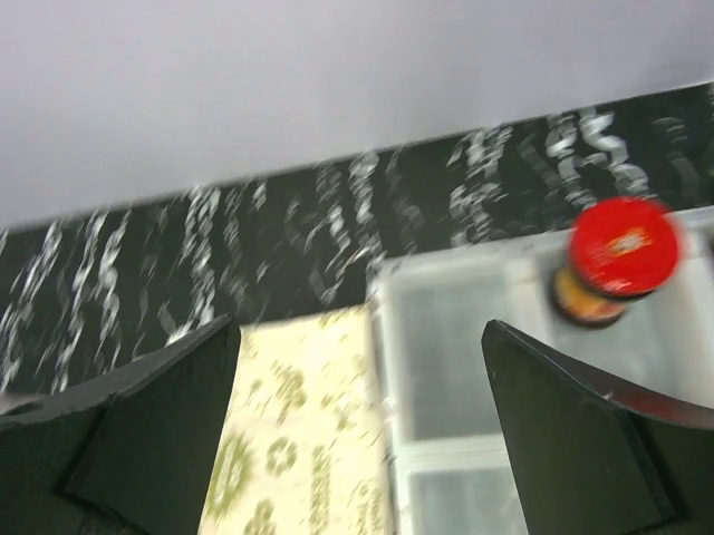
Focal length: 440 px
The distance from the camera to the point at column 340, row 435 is 39 centimeters.
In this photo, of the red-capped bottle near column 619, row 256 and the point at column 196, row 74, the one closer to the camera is the red-capped bottle near column 619, row 256.
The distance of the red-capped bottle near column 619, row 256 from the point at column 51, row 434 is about 30 centimeters.
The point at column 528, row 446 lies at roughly 11 centimeters from the camera.
